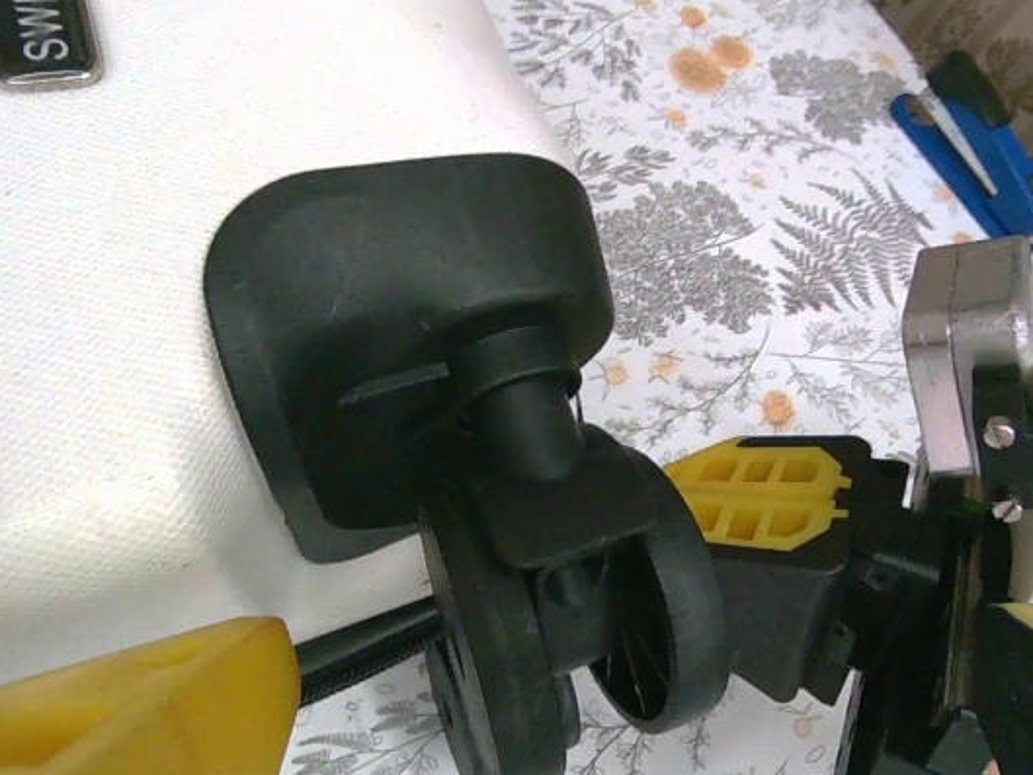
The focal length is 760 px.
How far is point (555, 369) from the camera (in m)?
0.137
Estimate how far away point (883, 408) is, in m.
0.438
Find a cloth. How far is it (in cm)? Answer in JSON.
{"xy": [715, 75], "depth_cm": 52.3}
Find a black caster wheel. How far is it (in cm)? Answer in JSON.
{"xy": [662, 676], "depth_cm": 13.6}
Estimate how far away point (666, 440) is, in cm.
38.4
